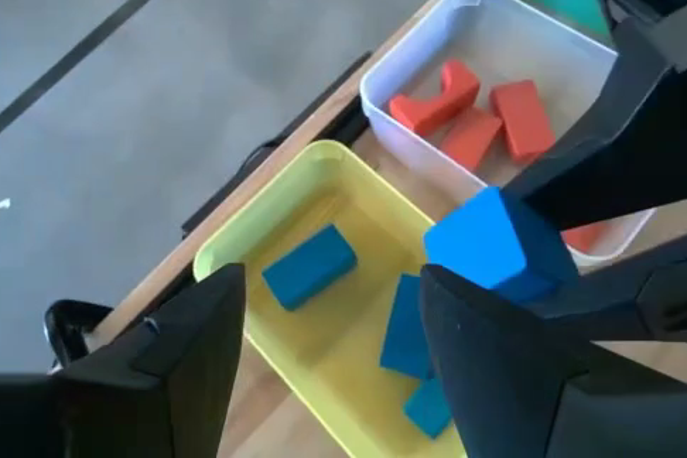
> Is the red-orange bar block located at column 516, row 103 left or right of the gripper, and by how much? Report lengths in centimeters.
15.0 cm to the right
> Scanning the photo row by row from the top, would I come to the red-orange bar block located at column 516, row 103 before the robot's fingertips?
yes
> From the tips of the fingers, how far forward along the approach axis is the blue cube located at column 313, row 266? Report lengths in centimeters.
18.0 cm
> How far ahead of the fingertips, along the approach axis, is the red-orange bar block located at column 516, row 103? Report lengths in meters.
0.247 m
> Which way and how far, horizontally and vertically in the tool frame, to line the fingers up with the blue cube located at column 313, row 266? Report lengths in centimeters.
0.1 cm to the left, 8.7 cm down
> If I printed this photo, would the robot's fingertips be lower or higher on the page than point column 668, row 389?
higher
